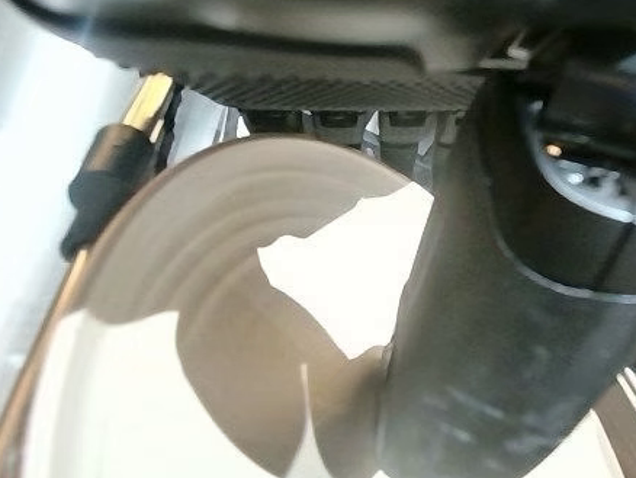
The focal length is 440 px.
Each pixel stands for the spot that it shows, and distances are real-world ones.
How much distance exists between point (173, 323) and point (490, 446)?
0.070 m

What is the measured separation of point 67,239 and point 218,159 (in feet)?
0.122

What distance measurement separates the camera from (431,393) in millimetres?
75

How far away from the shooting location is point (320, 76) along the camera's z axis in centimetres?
7.2

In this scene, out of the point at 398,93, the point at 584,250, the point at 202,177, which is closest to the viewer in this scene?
the point at 584,250

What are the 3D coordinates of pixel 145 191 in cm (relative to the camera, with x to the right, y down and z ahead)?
(-3.3, -0.9, 9.5)

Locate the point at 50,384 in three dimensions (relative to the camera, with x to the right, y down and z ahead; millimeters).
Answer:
(-41, 23, 78)

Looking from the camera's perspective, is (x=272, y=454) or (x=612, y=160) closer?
(x=612, y=160)

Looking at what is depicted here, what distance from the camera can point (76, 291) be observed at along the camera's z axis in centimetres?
8.7

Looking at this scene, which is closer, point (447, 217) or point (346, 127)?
point (447, 217)

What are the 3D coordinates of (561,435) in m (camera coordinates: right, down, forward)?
(0.040, 0.033, 0.068)

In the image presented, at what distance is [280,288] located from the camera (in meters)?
0.120

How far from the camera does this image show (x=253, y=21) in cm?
5.8

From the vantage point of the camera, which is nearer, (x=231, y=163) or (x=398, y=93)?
(x=398, y=93)

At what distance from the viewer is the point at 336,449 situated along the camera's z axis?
0.377ft

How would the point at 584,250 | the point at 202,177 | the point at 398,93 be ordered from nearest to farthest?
the point at 584,250 → the point at 398,93 → the point at 202,177

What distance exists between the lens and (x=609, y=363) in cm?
5.8

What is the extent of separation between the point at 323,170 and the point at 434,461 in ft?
0.249

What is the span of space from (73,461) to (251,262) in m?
0.053

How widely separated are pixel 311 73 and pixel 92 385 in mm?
65

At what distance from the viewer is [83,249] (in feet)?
0.306

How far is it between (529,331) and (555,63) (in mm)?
36

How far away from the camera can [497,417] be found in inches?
2.70
